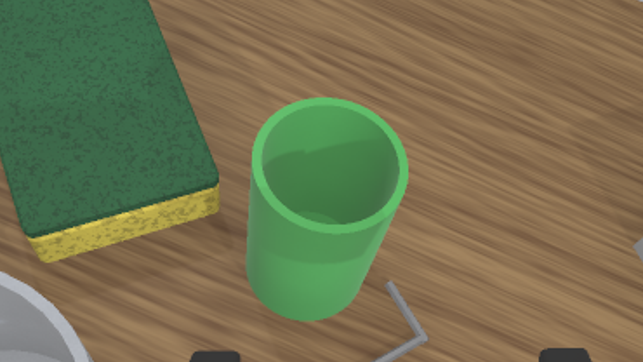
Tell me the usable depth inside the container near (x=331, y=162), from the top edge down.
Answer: 7 cm
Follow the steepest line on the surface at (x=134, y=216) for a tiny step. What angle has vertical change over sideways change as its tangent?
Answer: 89°
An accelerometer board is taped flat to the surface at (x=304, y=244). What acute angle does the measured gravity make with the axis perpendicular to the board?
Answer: 90°
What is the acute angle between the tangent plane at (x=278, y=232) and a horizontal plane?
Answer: 90°
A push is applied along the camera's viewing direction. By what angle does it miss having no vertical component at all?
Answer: 60°
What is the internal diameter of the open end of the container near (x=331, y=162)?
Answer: 4 cm
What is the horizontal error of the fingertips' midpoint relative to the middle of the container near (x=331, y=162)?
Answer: 8 cm
